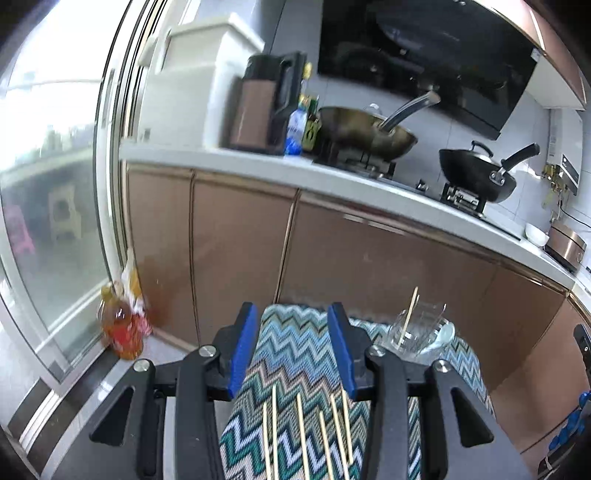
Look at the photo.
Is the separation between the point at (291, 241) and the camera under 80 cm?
yes
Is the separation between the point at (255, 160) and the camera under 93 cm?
yes
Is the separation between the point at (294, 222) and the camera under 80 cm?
yes
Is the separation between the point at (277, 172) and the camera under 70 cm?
yes
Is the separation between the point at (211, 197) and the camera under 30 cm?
no
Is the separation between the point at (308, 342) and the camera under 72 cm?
yes
